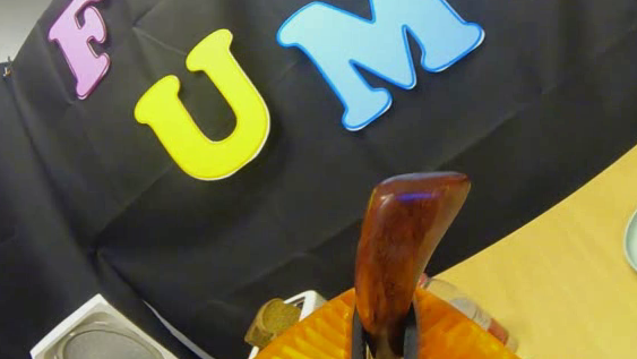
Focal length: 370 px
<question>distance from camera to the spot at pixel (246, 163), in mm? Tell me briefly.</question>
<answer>Close to 815 millimetres.</answer>
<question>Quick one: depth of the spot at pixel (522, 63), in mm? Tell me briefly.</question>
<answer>Roughly 598 millimetres from the viewpoint.</answer>
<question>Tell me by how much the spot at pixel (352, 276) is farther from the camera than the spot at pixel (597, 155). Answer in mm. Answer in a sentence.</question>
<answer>Depth difference is 255 millimetres.</answer>
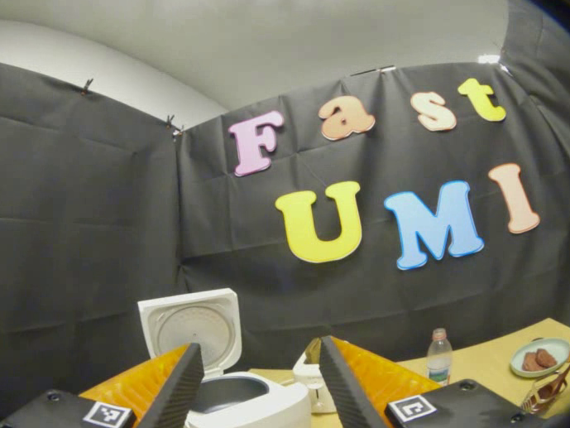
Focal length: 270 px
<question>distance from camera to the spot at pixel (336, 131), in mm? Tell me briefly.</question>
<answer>Close to 1112 millimetres.</answer>
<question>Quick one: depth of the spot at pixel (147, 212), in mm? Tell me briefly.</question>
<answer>Roughly 1137 millimetres from the viewpoint.</answer>
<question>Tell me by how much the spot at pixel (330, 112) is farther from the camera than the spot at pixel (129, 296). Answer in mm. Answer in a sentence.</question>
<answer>Depth difference is 243 millimetres.</answer>
